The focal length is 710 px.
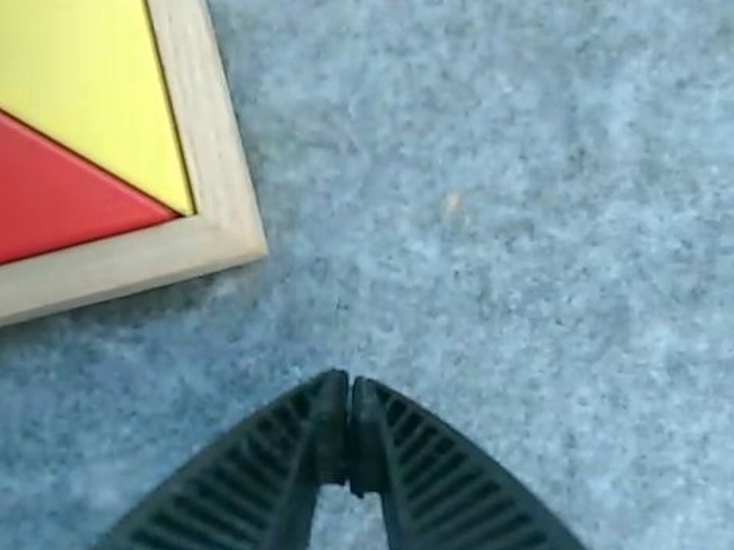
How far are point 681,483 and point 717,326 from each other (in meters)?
0.031

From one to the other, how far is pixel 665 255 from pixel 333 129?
0.231 ft

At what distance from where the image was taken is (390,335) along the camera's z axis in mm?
138

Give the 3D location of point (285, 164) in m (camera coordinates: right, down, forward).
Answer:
(-0.016, -0.022, 0.143)

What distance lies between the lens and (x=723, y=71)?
14.2 cm

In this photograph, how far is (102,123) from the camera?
0.444 ft

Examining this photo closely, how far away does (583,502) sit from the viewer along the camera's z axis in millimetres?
133

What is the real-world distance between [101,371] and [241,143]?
0.169 feet

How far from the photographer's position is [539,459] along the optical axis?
13.4 centimetres

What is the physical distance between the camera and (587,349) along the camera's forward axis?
136 millimetres

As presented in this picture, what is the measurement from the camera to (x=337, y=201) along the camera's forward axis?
0.141 metres

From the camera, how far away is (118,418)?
137 millimetres

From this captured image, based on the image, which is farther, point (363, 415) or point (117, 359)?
point (117, 359)

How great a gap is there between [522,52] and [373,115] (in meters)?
0.034

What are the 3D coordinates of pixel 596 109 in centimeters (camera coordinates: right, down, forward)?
(4.7, -3.4, 14.2)

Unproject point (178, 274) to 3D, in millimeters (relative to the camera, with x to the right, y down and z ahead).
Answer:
(-35, 0, 132)

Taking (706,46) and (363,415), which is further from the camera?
(706,46)

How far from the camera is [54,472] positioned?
137mm

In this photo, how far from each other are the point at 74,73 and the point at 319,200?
0.052m

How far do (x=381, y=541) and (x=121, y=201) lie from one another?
7.9cm
